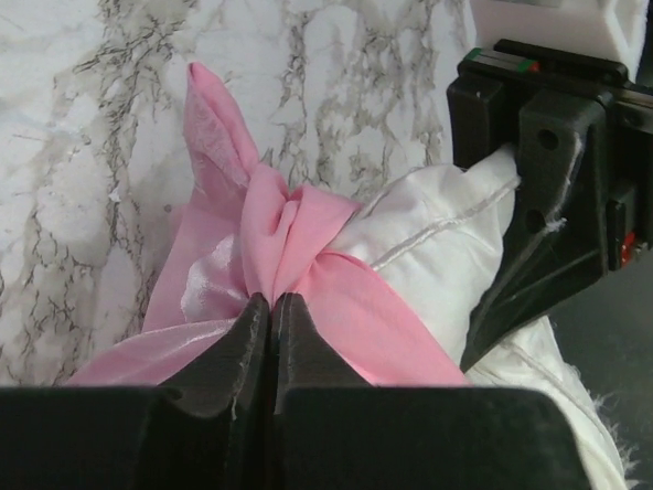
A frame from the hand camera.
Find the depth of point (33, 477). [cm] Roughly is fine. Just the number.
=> 3
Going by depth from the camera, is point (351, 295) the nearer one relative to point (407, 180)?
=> yes
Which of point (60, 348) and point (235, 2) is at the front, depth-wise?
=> point (60, 348)
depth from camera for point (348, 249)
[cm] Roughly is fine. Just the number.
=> 16
